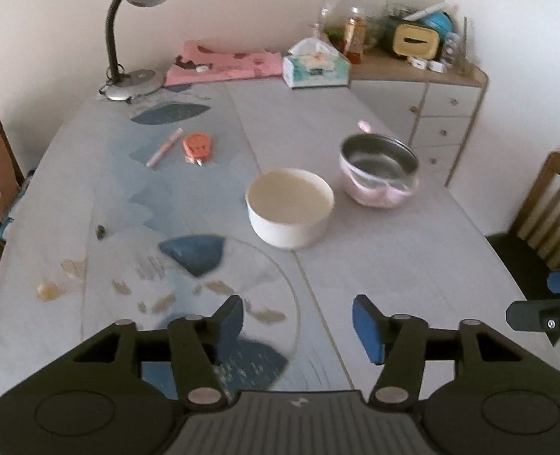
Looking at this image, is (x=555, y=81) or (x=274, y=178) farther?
(x=555, y=81)

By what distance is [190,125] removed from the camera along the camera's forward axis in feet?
2.133

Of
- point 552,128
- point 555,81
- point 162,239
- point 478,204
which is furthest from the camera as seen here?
point 478,204

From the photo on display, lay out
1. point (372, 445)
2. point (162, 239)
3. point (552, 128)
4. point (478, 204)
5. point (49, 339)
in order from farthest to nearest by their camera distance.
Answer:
point (478, 204) → point (552, 128) → point (162, 239) → point (49, 339) → point (372, 445)

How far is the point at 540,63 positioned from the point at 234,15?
3.457 ft

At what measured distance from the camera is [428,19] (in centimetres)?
95.4

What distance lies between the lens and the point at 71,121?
69.3 cm

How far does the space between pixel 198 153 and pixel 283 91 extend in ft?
1.136

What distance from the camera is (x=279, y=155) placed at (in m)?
0.576

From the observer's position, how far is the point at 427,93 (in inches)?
36.32

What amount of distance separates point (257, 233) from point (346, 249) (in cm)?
12.3

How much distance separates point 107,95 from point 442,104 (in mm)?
1096

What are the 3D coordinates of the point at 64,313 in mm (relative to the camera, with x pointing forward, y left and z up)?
(342, 288, -114)

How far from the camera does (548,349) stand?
0.307 metres

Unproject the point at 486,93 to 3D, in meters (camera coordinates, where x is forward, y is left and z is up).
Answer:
(0.965, -0.795, 0.524)

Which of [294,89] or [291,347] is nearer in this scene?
[291,347]

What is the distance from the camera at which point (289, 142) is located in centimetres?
60.7

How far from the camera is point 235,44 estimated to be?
3.193 ft

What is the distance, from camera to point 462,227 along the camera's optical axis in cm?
46.3

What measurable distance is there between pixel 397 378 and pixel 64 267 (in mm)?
471

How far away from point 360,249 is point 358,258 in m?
0.016

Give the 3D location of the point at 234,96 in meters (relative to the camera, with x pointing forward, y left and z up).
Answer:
(0.751, 0.119, 0.328)

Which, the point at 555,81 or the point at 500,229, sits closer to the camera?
the point at 555,81
